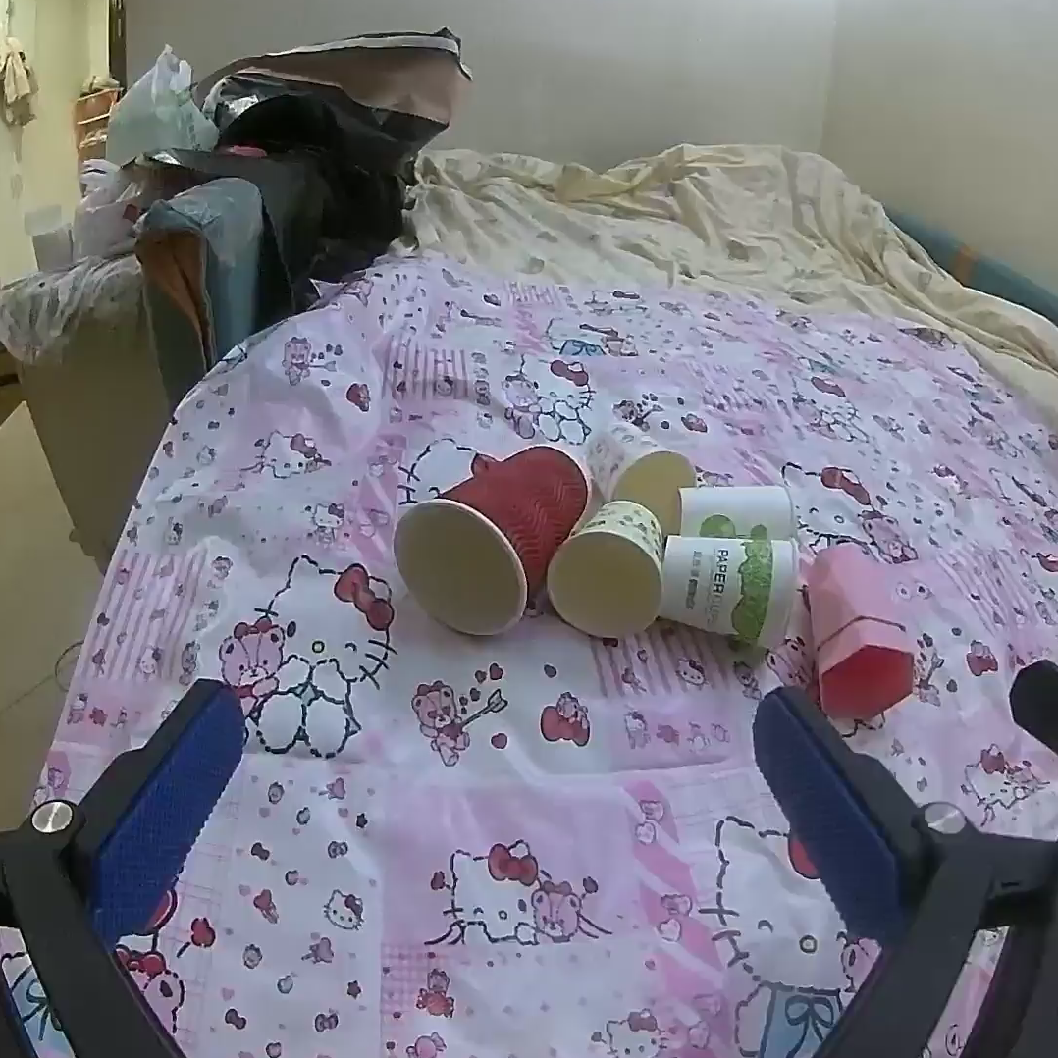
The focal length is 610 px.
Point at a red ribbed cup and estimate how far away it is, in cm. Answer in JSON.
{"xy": [494, 539], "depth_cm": 31.2}
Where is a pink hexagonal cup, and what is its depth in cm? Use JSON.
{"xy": [857, 637], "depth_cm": 30.2}
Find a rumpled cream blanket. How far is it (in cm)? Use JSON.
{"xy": [739, 210], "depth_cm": 127.1}
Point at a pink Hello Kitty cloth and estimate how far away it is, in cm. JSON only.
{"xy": [494, 819], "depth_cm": 26.2}
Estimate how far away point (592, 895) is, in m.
0.233
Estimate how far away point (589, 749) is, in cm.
29.8
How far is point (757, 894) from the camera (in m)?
0.226
